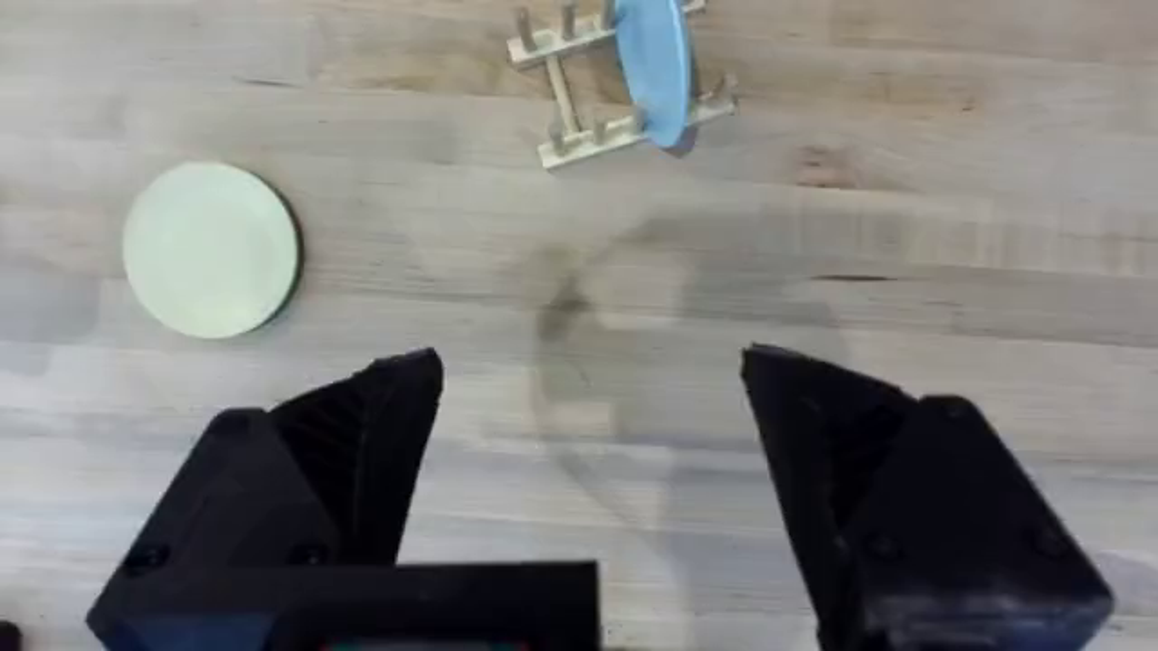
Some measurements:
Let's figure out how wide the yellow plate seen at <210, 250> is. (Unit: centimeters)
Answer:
12.2 centimeters.
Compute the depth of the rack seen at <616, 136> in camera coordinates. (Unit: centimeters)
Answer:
41.7 centimeters.
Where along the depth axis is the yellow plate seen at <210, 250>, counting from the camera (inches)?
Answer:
17.3 inches.
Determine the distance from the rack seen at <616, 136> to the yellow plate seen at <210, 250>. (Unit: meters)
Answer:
0.278 meters.
